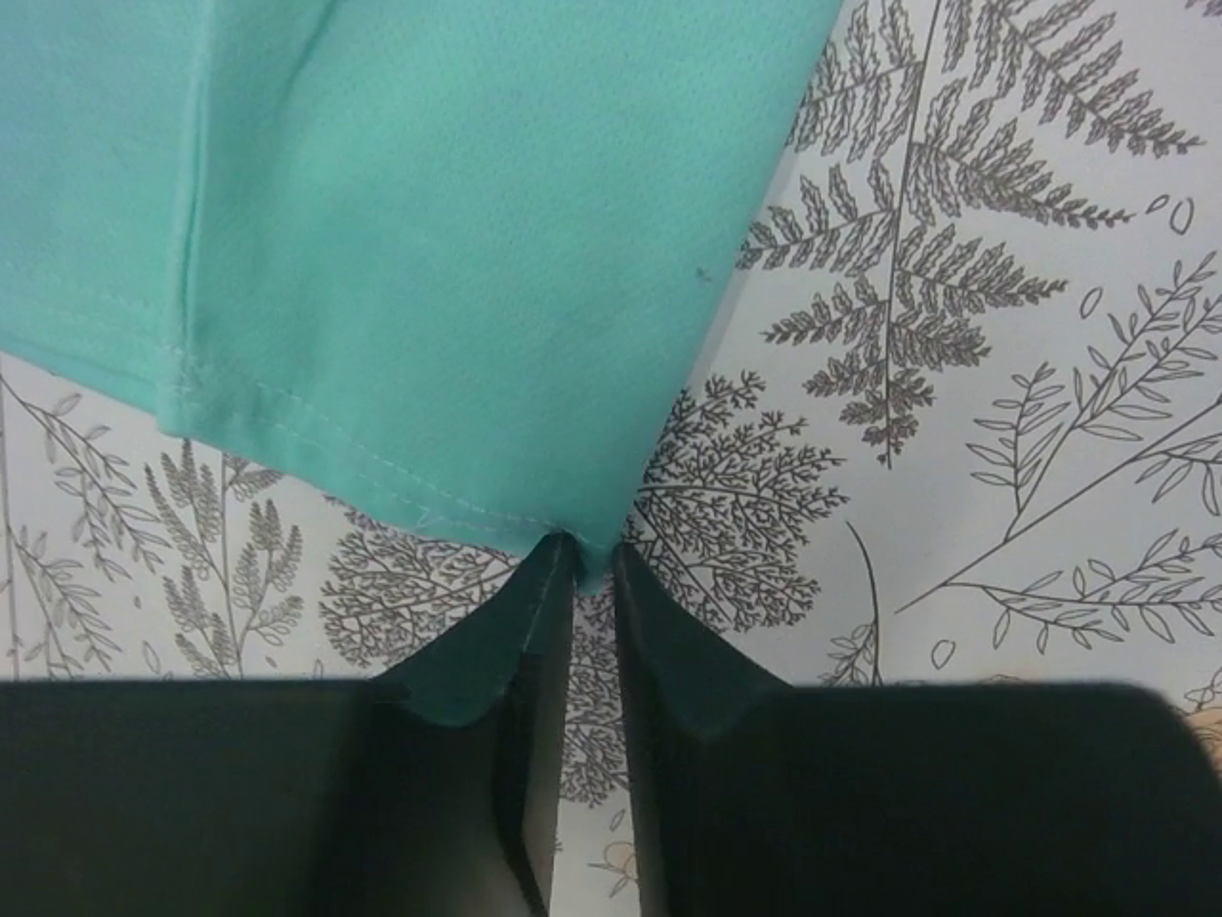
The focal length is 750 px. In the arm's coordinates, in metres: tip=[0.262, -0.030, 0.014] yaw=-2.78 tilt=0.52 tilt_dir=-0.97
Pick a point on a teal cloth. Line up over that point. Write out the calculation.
Teal cloth: pixel (401, 253)
Spot straight below the gripper: (590, 552)
Offset right in the picture ≈ -0.034 m
Offset up in the picture ≈ 0.058 m
Picture right, in the arm's axes = (cos(yaw), sin(yaw)) = (cos(-2.78), sin(-2.78)) = (-0.935, -0.354)
Picture up, in the arm's axes = (-sin(yaw), cos(yaw)) = (0.354, -0.935)
Move = offset right × picture right + offset up × picture up = -0.034 × (-0.935, -0.354) + 0.058 × (0.354, -0.935) = (0.052, -0.042) m
New position = tip + move = (0.262, -0.030) + (0.052, -0.042) = (0.314, -0.072) m
Distance to move = √(0.052² + (-0.042)²) = 0.067 m
Already lined up (within 0.02 m)? 0.067 ≥ 0.02, so no
